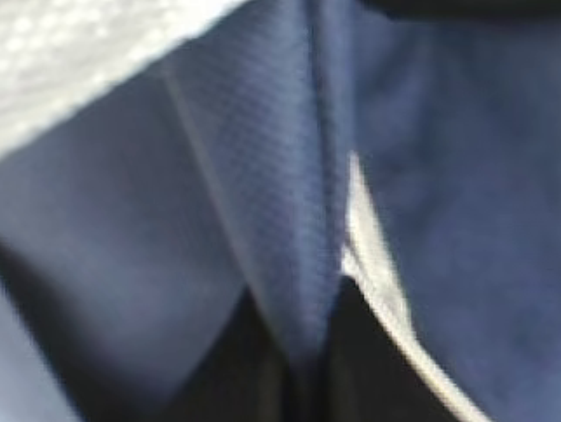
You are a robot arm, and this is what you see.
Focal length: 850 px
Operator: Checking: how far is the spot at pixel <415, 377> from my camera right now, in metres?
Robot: About 0.092 m from the camera.
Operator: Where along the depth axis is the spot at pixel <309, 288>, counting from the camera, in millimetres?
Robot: About 100 mm.
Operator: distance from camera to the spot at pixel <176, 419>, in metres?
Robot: Somewhere near 0.081 m.
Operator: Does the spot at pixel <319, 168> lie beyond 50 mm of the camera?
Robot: Yes
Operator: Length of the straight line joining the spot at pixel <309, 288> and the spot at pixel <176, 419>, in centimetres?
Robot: I get 2.5 cm.
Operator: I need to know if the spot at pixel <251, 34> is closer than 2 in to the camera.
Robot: No
